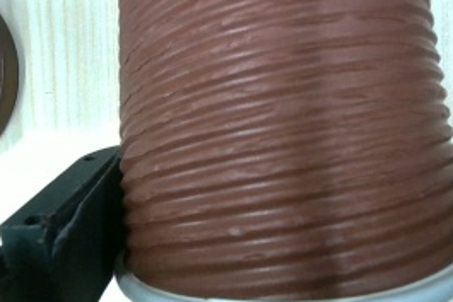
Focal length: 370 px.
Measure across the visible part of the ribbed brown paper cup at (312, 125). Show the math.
True size ~ 6.4 cm
Opposite edges: (122, 127), (447, 124)
Size in pixels = sqrt((447 - 122)**2 + (127 - 124)**2) = 325 px
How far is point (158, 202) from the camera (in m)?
0.07
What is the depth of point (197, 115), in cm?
6.2
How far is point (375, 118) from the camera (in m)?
0.06
